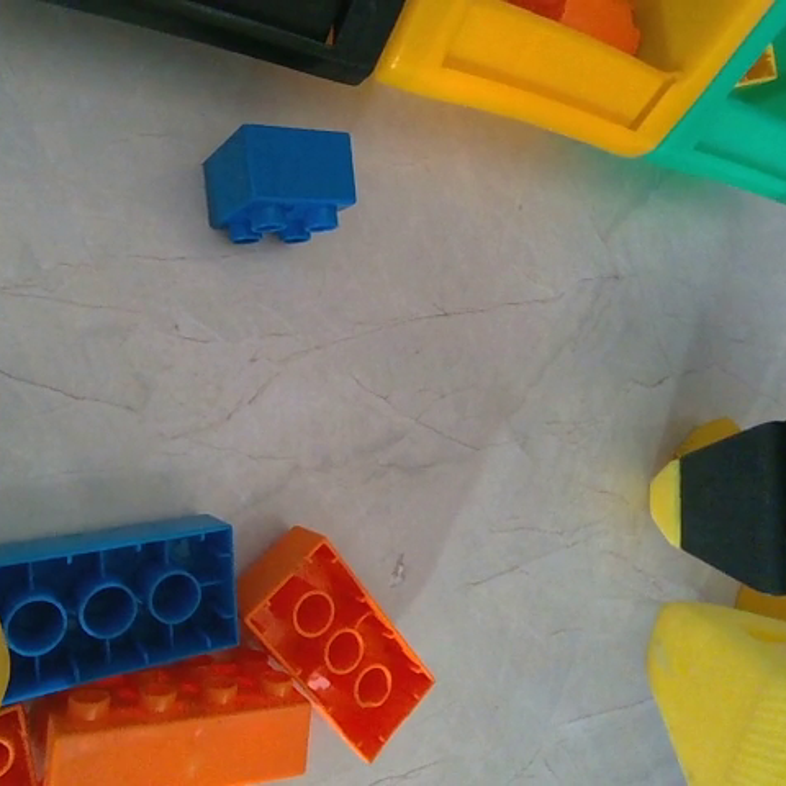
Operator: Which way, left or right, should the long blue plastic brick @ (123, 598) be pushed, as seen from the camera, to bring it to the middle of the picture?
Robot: right
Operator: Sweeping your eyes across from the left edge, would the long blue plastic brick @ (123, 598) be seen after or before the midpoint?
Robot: before
